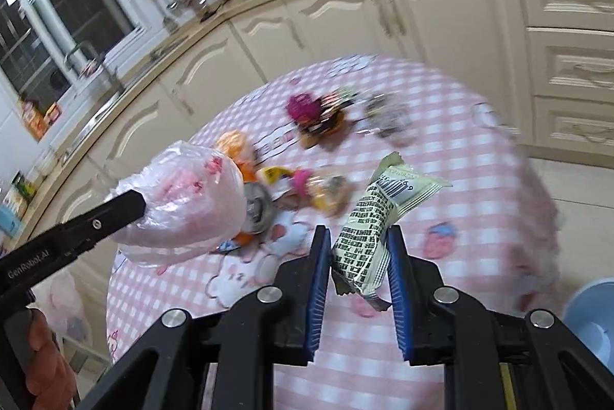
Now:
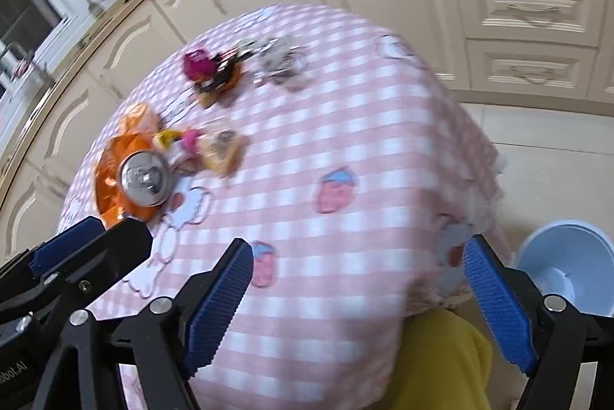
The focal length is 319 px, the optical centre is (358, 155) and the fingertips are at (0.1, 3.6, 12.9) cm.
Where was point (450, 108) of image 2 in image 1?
[531, 174]
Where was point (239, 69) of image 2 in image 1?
[342, 117]
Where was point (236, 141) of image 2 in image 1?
[346, 186]
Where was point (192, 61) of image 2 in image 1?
[299, 104]
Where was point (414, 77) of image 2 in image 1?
[506, 147]
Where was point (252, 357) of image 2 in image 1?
[350, 376]
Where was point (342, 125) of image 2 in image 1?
[445, 184]
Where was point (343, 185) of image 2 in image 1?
[445, 237]
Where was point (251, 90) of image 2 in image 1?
[355, 139]
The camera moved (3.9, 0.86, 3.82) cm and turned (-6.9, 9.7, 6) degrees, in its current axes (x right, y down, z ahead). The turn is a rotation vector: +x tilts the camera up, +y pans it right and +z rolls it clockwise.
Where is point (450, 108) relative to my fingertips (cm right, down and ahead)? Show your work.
Same point in image 1: (531, 174)
Lens distortion: too large to triangulate
Depth ≈ 26.6 cm
Right of the camera ≈ 8.0 cm
Down from the camera ≈ -4.1 cm
Offset = (right, down, depth) - fingertips = (8.0, -4.1, 26.6) - (0.1, 3.6, 12.9) = (7.9, -7.7, 13.7) cm
Between the fingers? no
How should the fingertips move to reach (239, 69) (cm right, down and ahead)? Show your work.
Same point in image 1: (342, 117)
Lens distortion: too large to triangulate
Depth ≈ 30.1 cm
Right of the camera ≈ -12.1 cm
Down from the camera ≈ -8.7 cm
Offset = (right, down, depth) - fingertips = (-12.1, -8.7, 30.1) - (0.1, 3.6, 12.9) = (-12.2, -12.3, 17.2) cm
Between the fingers? no
